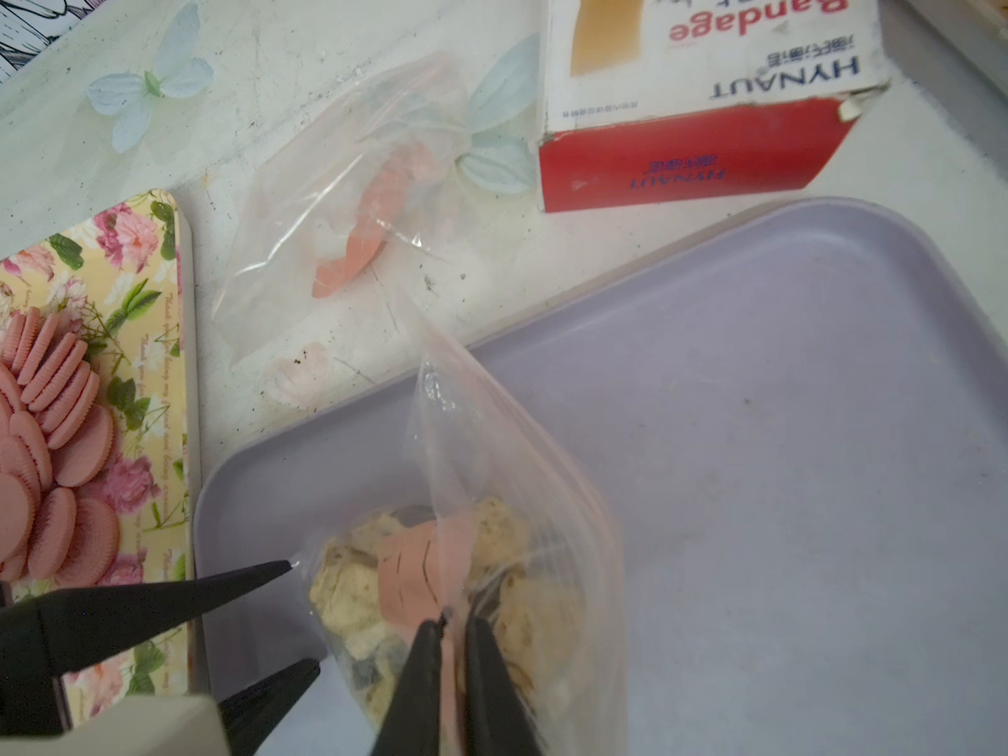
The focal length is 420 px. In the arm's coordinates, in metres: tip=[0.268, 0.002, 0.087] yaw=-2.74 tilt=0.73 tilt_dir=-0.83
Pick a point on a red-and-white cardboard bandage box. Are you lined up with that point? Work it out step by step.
Red-and-white cardboard bandage box: pixel (697, 157)
Spot straight below the gripper: (474, 614)
Offset right in the image ≈ 0.078 m
Offset up in the image ≈ 0.146 m
Image right, in the arm's axes = (cos(yaw), sin(yaw)) = (cos(-2.74), sin(-2.74)) = (-0.920, -0.391)
Image up, in the arm's axes = (-sin(yaw), cos(yaw)) = (0.391, -0.920)
Move = offset right × image right + offset up × image up = 0.078 × (-0.920, -0.391) + 0.146 × (0.391, -0.920) = (-0.015, -0.165) m
Goal = tip + move = (0.268, 0.002) + (-0.015, -0.165) = (0.253, -0.163) m
Length of the move = √((-0.015)² + (-0.165)²) = 0.166 m
Lined up (within 0.02 m)? 0.166 ≥ 0.02, so no
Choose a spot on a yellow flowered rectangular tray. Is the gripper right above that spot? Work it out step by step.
Yellow flowered rectangular tray: pixel (119, 261)
Spot straight below the gripper: (474, 614)
Offset right in the image ≈ -0.247 m
Offset up in the image ≈ 0.165 m
Image right, in the arm's axes = (cos(yaw), sin(yaw)) = (cos(-2.74), sin(-2.74)) = (-0.920, -0.391)
Image up, in the arm's axes = (-sin(yaw), cos(yaw)) = (0.391, -0.920)
Move = offset right × image right + offset up × image up = -0.247 × (-0.920, -0.391) + 0.165 × (0.391, -0.920) = (0.292, -0.055) m
Goal = tip + move = (0.268, 0.002) + (0.292, -0.055) = (0.560, -0.053) m
Length of the move = √(0.292² + (-0.055)²) = 0.297 m
Lined up (within 0.02 m)? 0.297 ≥ 0.02, so no
